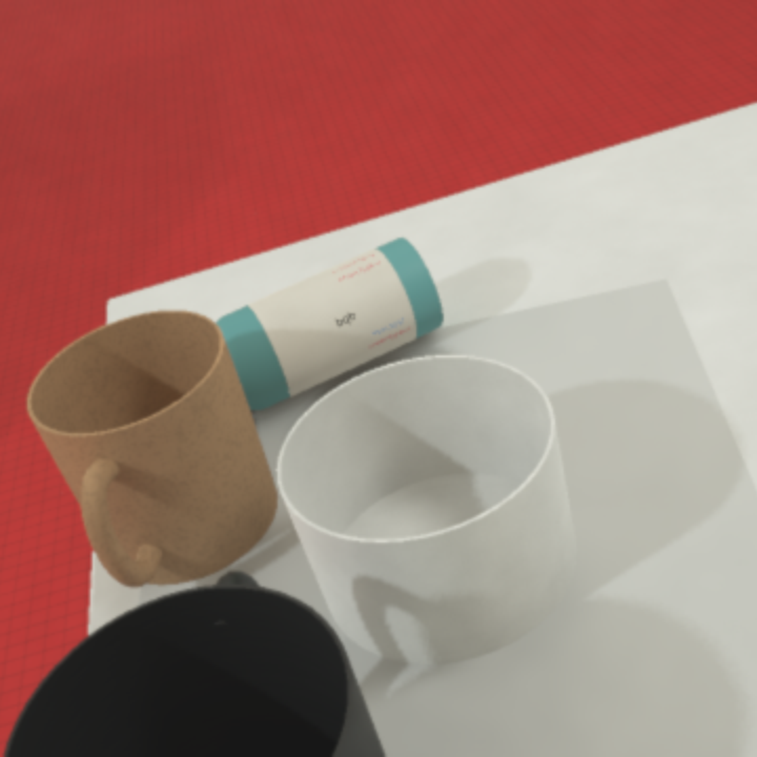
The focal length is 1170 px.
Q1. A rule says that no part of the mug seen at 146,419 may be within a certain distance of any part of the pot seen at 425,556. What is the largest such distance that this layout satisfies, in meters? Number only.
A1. 0.032

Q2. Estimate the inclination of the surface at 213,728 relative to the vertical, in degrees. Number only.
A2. 0

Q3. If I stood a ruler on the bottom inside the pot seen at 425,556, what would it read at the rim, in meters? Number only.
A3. 0.060

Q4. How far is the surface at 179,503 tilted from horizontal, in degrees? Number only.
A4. 88

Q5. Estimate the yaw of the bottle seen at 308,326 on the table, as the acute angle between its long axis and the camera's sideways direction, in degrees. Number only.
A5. 24

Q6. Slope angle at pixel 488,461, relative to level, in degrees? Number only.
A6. 89

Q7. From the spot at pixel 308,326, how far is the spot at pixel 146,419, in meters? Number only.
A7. 0.129

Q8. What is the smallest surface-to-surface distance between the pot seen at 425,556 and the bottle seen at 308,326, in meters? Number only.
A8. 0.082

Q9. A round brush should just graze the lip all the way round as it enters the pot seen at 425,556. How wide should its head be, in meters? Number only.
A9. 0.100

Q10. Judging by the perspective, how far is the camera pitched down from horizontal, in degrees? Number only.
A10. 35

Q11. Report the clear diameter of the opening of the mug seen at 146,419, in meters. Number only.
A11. 0.080

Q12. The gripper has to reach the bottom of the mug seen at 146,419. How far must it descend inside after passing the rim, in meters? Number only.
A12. 0.083

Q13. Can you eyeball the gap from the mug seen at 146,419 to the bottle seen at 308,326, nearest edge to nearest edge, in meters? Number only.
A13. 0.009

